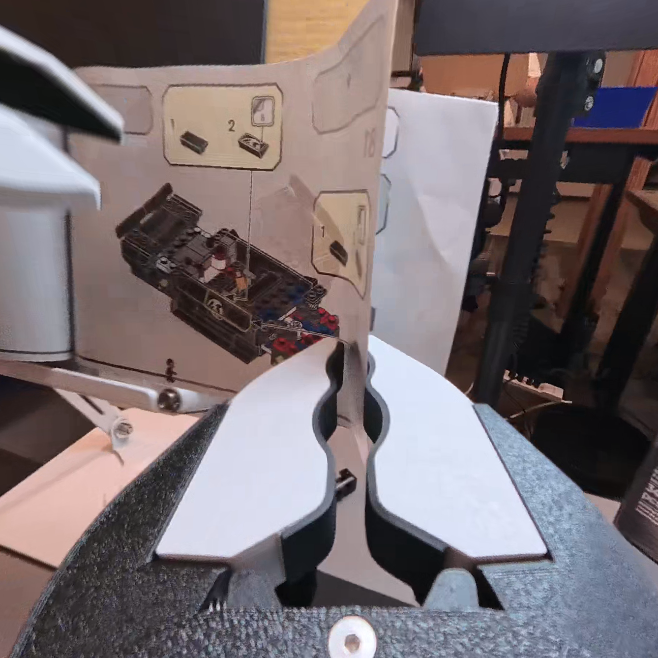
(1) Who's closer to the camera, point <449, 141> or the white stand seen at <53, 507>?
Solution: point <449, 141>
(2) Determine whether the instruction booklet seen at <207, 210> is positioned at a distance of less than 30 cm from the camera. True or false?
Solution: true
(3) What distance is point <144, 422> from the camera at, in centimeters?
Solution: about 40.5 cm
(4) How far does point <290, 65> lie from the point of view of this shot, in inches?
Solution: about 6.0 in
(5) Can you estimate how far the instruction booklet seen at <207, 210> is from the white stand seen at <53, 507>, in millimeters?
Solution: about 291 mm
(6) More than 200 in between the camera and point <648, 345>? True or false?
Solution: false
